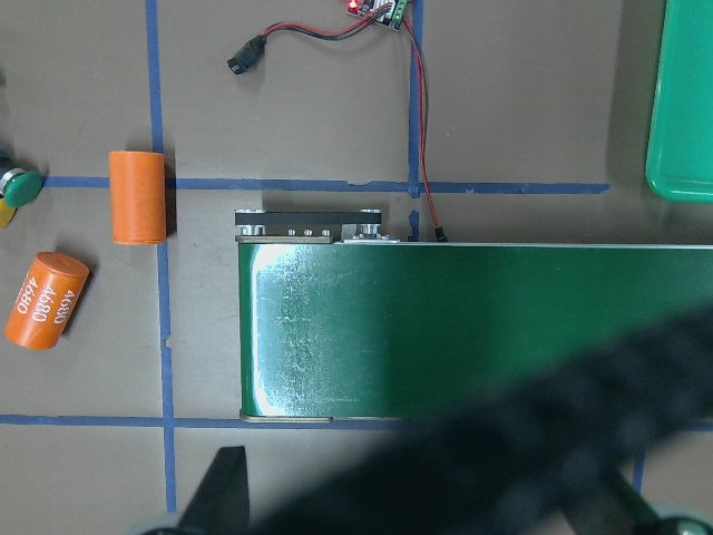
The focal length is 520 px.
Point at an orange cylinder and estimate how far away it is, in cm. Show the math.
Location: (56, 279)
Opposite edges: (26, 347), (65, 256)
Apparent size = √((65 - 26)² + (347 - 256)²) = 99 px
True size ≈ 8.9 cm
Distance from the camera = focal length · true size / apparent size = 520 · 8.9 / 99 = 46.7 cm
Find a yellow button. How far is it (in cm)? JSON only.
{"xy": [6, 212], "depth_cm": 47.6}
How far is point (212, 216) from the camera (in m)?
0.494
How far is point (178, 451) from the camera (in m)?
0.527
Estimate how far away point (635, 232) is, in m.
0.495
